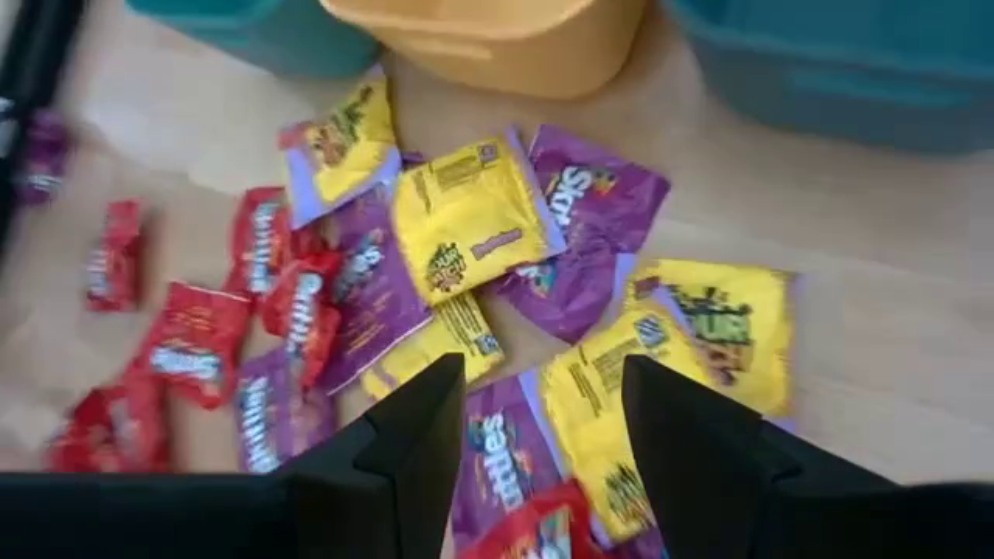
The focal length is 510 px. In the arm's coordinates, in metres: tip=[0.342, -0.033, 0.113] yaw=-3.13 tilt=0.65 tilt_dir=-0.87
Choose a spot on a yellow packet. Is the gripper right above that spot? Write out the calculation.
Yellow packet: at (465, 218)
Spot straight below the gripper: (645, 357)
Error right in the picture ~ -0.079 m
Error up in the picture ~ 0.066 m
Picture right, in the arm's axes = (cos(yaw), sin(yaw)) = (cos(-3.13), sin(-3.13)) = (-1.000, -0.012)
Picture up, in the arm's axes = (-sin(yaw), cos(yaw)) = (0.012, -1.000)
Move = error right * picture right + error up * picture up = -0.079 * (-1.000, -0.012) + 0.066 * (0.012, -1.000) = (0.080, -0.065) m
Target = tip + move = (0.342, -0.033) + (0.080, -0.065) = (0.422, -0.098) m
Length of the move = sqrt(0.080**2 + (-0.065)**2) = 0.103 m
Lined up (within 0.02 m)? 0.103 >= 0.02, so no
